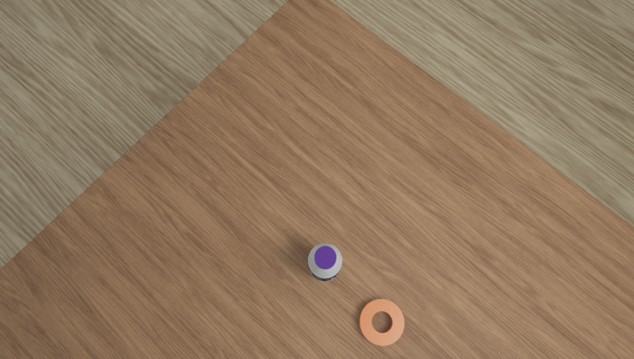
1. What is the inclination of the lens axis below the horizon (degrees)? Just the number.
74
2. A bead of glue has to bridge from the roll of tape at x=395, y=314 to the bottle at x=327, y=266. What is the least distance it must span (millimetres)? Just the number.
64
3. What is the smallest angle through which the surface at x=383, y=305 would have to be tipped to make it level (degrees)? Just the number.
0
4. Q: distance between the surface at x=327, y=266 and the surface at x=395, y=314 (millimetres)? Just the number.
168
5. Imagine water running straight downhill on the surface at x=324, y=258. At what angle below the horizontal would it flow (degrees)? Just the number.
0
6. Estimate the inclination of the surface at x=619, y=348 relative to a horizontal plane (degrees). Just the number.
0
